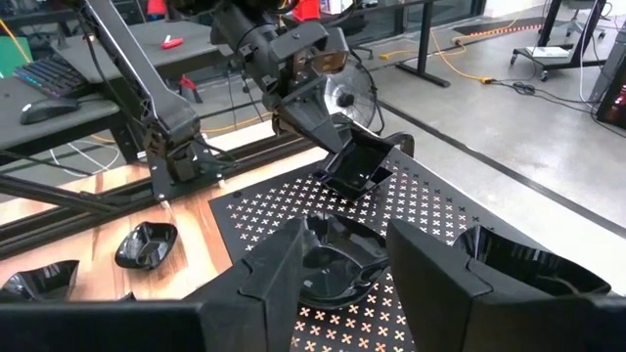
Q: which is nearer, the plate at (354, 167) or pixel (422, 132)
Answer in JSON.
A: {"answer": "plate at (354, 167)"}
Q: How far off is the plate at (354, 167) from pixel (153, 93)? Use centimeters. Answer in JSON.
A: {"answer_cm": 37}
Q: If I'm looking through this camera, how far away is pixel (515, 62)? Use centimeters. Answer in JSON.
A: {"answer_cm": 348}
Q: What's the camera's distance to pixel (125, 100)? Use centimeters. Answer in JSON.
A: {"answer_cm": 83}
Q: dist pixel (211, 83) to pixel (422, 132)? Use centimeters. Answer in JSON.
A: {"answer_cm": 246}
